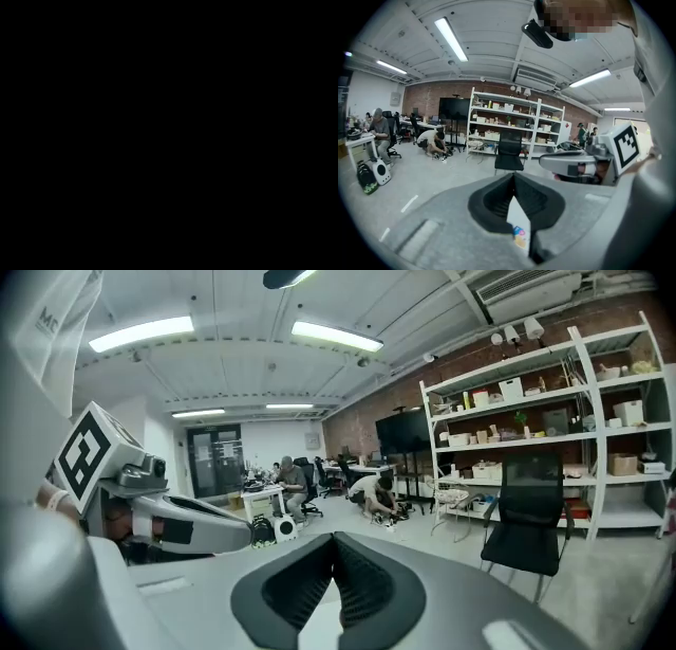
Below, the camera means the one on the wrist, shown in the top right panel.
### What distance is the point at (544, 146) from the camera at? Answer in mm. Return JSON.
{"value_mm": 3547}

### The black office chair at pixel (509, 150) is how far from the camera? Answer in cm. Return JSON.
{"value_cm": 182.0}

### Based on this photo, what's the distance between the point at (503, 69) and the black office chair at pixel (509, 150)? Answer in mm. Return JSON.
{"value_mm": 2804}

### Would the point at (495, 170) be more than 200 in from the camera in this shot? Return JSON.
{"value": false}

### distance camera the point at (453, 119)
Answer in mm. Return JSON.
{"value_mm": 2401}

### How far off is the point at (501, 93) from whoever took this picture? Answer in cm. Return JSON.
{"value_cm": 290.6}

